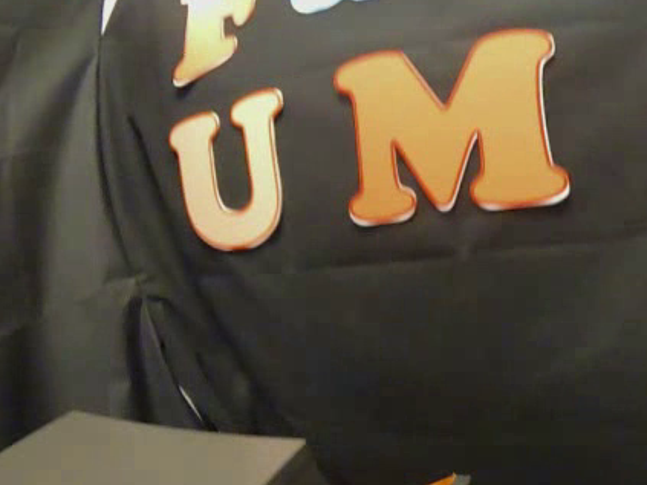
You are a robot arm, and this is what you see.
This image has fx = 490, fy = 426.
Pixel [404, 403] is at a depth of 35 inches.
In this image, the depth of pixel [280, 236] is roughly 37 inches.
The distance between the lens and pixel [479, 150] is 29 inches.
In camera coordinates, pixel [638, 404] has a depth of 26 inches.
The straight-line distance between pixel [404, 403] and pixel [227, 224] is 21 inches.
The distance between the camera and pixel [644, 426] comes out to 25 inches.
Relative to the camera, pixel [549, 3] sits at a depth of 26 inches.
